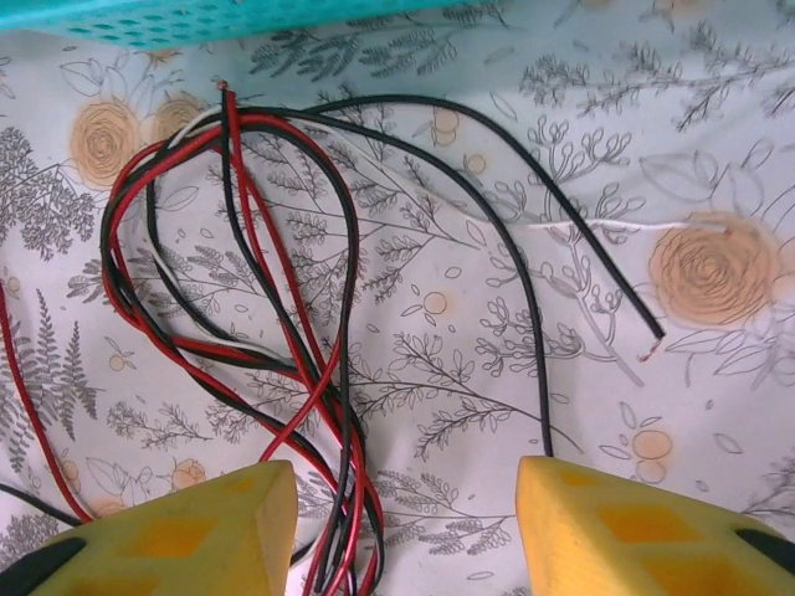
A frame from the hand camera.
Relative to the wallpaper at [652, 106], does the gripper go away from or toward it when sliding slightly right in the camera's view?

Toward

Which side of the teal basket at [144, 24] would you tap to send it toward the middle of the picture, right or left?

Left

